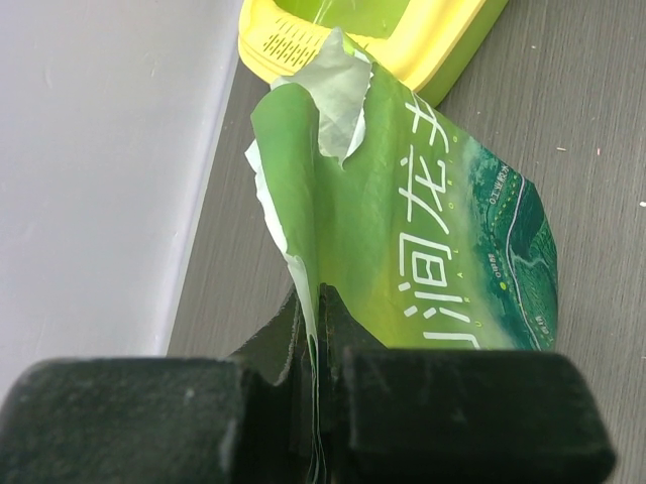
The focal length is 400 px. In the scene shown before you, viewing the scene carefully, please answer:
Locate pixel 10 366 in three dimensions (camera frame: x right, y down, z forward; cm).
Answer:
(-36.4, 14.2, 45.5)

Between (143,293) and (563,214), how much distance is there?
0.54m

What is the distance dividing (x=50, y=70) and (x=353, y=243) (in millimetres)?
465

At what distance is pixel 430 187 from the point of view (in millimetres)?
211

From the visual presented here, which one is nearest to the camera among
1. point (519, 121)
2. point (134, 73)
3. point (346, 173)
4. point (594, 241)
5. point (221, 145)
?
point (346, 173)

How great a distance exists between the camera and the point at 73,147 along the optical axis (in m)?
0.47

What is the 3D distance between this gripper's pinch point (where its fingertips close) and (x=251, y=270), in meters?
0.37

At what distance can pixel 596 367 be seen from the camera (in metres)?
0.30

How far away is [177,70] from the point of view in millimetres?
561

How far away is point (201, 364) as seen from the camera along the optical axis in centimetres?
3.4

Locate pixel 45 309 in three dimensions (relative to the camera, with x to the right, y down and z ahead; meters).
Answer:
(-0.337, 0.079, 0.476)

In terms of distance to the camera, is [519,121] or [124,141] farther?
[124,141]

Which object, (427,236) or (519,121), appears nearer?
(427,236)

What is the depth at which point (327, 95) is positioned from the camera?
0.19 m

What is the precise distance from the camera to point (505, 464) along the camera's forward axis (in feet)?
0.10

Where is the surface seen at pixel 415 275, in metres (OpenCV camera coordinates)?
(0.043, 0.015, 0.188)

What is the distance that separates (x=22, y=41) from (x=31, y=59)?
0.02 metres

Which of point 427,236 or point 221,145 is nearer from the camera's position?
point 427,236

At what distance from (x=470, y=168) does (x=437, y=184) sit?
3.3 cm

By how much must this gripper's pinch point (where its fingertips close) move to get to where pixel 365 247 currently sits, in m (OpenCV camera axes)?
(0.021, -0.017, 0.020)

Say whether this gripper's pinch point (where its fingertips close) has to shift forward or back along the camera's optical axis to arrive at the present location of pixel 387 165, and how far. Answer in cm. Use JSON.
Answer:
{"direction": "forward", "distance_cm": 3.6}

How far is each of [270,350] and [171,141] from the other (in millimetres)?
558

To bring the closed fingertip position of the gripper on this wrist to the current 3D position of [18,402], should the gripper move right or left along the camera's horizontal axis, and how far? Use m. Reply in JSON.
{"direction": "left", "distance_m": 0.022}

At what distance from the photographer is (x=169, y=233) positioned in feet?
1.95

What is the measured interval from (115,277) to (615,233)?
1.855 ft

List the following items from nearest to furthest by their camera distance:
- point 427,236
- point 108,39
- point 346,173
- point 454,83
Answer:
point 346,173 < point 427,236 < point 454,83 < point 108,39

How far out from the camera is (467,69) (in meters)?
0.40
